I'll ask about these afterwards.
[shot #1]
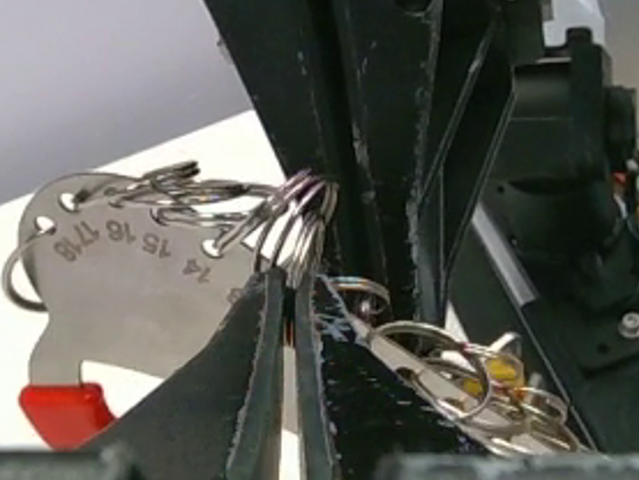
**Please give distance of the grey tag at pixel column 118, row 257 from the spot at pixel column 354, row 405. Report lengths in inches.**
About 3.6 inches.

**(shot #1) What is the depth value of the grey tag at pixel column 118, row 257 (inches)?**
About 6.7 inches.

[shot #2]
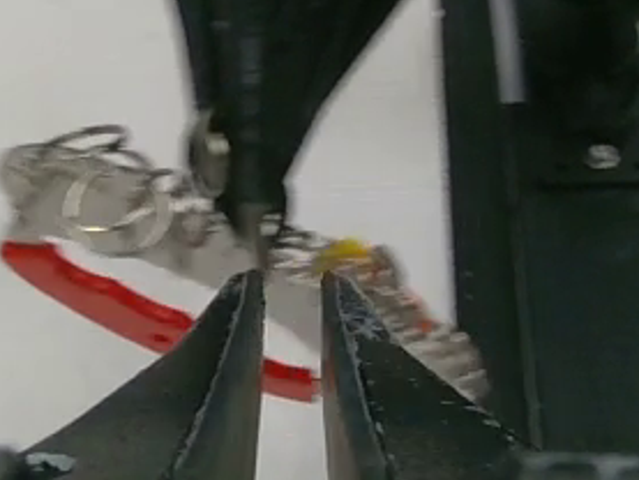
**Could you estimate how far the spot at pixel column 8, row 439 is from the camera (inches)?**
About 17.2 inches.

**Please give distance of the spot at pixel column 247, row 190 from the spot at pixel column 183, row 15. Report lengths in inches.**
About 1.7 inches.

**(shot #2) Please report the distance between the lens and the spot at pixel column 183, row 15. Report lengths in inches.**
About 8.1 inches.

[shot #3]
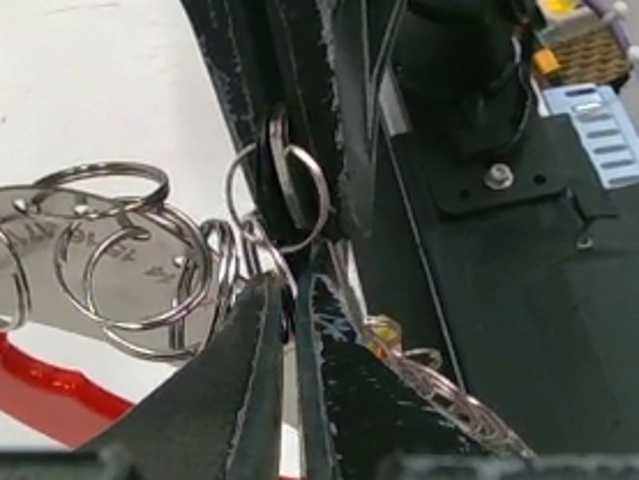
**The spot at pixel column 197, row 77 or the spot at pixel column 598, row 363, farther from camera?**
The spot at pixel column 197, row 77.

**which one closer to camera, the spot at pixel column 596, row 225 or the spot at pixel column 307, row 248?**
The spot at pixel column 307, row 248.

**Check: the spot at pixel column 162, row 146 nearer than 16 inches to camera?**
No.

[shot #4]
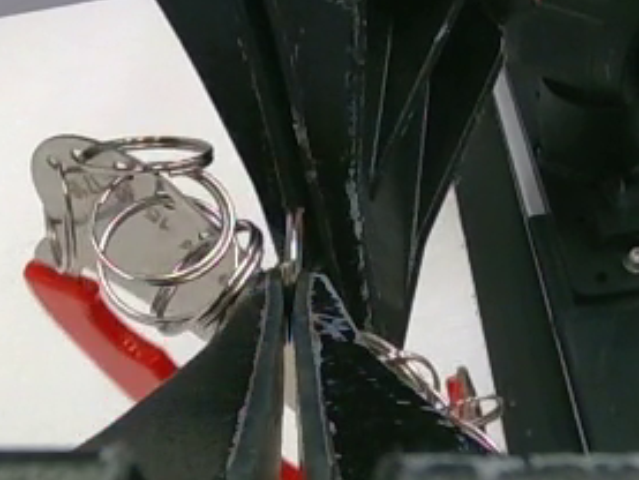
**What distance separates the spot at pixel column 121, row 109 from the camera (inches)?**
About 24.3 inches.

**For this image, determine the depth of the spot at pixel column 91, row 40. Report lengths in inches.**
About 26.5 inches.

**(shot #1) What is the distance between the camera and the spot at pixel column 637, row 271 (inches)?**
About 20.4 inches.

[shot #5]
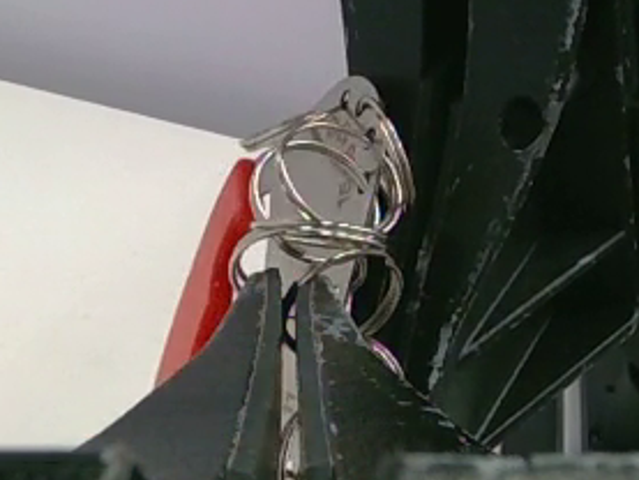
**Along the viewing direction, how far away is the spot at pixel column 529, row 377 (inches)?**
About 7.4 inches.

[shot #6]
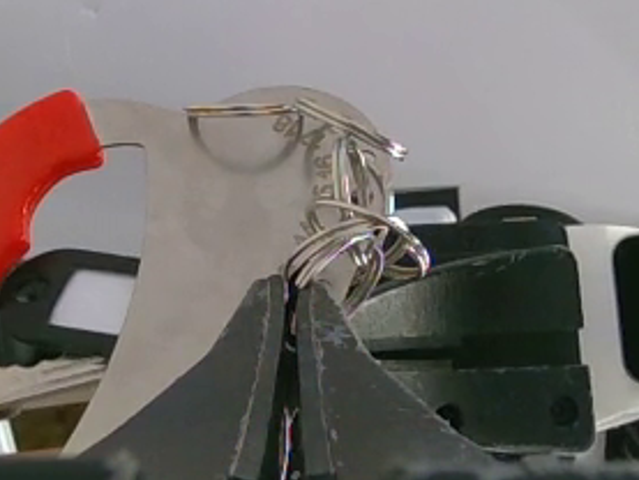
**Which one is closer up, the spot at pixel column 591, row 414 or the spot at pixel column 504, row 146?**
The spot at pixel column 591, row 414.

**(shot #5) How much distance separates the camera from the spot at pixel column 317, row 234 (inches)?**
About 6.0 inches.

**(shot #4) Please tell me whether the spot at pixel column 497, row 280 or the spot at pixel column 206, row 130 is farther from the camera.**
The spot at pixel column 206, row 130.

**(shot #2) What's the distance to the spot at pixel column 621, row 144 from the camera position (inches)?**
About 19.5 inches.

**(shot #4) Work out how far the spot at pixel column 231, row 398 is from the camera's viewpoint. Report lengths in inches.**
About 3.7 inches.

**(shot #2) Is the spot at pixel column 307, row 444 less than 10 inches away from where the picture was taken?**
No.

